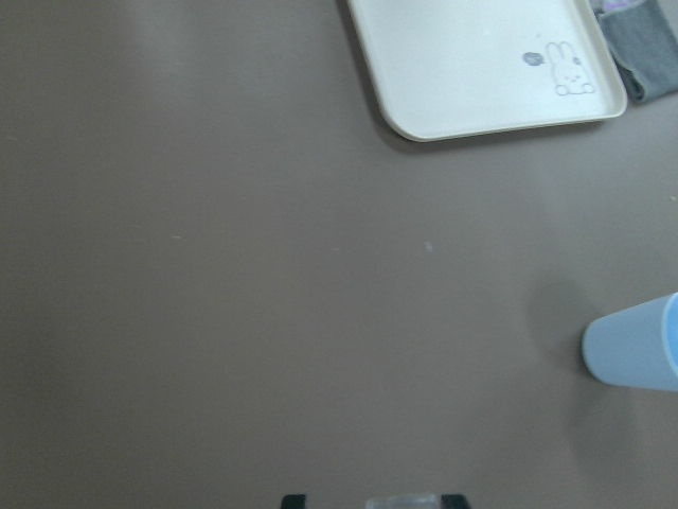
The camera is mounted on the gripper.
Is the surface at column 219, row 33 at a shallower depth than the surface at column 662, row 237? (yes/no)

Yes

